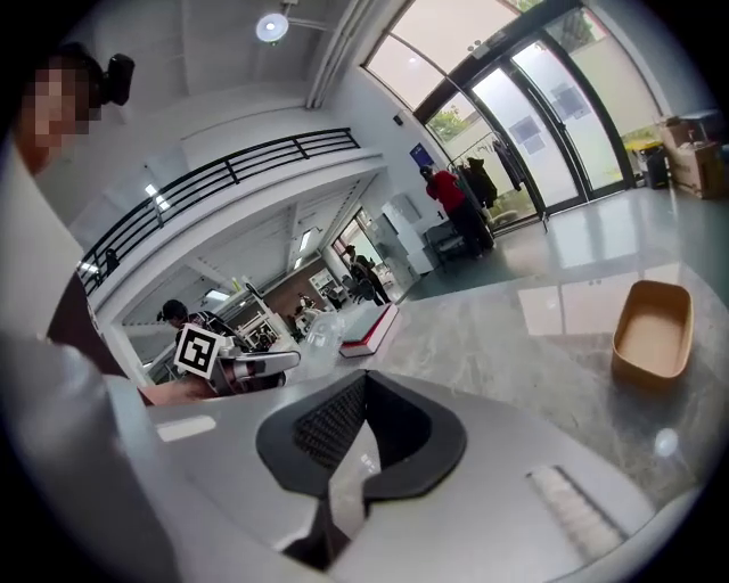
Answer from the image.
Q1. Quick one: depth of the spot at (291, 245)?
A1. Approximately 14.0 ft

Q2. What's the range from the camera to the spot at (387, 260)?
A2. Approximately 13.7 ft

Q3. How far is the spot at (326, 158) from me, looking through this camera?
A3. Approximately 8.0 ft

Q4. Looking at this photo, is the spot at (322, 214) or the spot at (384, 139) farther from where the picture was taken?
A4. The spot at (322, 214)

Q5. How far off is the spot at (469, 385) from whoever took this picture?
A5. Approximately 0.9 ft

